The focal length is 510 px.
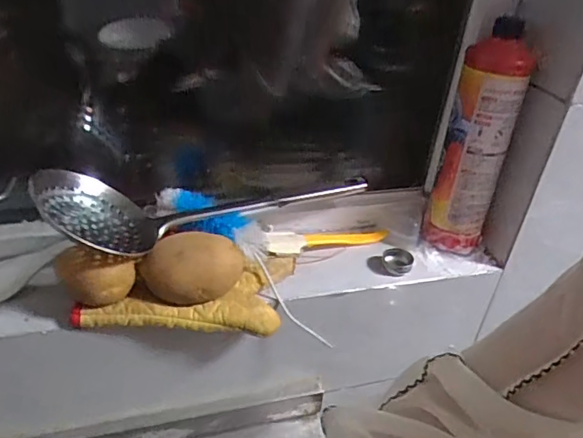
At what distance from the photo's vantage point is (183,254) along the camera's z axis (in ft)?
1.631

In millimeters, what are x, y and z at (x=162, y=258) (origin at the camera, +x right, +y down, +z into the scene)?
(-126, 38, 499)

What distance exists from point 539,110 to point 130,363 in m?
0.512

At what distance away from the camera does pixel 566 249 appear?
62.9 centimetres

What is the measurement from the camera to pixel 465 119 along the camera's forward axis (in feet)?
1.820

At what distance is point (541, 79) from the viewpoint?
546mm

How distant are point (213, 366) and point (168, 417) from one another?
83mm

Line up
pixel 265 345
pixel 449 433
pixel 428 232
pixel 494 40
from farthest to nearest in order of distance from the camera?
1. pixel 428 232
2. pixel 265 345
3. pixel 494 40
4. pixel 449 433

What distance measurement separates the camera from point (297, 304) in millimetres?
573

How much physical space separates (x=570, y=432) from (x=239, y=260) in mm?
318

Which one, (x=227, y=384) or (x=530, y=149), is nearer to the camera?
(x=530, y=149)

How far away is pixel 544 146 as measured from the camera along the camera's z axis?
0.549 m

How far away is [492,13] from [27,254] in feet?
1.901

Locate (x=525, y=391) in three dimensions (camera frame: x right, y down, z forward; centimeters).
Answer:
(14.4, 10.6, 31.6)

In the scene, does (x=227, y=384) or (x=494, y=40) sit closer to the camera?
(x=494, y=40)

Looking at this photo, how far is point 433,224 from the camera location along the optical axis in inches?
25.74

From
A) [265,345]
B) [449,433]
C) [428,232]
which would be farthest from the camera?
[428,232]

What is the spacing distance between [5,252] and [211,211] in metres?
0.226

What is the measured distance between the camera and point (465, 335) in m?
0.680

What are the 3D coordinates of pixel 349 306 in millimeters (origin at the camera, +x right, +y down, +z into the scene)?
(68, 102, 599)

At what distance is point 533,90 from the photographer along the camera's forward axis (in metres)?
0.547

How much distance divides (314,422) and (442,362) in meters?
0.330

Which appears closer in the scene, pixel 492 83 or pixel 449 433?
pixel 449 433
